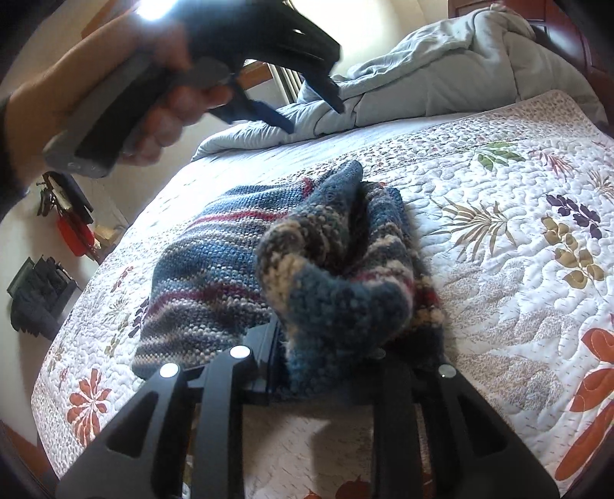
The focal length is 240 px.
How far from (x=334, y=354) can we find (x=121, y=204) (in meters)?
3.075

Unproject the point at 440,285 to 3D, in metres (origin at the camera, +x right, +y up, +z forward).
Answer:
(0.104, -0.026, 0.165)

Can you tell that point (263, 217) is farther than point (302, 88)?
No

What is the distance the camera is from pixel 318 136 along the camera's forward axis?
28.40 inches

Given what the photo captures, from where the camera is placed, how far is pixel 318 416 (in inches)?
4.92

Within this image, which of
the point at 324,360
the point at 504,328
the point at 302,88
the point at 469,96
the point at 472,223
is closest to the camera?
the point at 324,360

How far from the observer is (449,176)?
26.4cm

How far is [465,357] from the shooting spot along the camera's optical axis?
114 millimetres

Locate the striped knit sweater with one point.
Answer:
(215, 268)

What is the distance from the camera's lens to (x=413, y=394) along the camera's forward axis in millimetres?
62

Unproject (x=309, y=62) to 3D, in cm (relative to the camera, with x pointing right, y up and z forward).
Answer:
(0.1, 14.4, 13.7)

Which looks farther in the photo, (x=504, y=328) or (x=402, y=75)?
(x=402, y=75)

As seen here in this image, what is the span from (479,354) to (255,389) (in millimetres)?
134

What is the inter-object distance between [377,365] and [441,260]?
0.477 ft

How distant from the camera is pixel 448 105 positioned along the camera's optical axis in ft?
1.447

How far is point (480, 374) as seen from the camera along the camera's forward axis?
0.327ft

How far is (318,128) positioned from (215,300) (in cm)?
71.7

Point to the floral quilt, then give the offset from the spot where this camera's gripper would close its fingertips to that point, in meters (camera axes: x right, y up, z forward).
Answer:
[499, 268], offset (0.155, 0.023, 0.017)

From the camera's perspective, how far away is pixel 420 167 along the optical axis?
30.9 cm
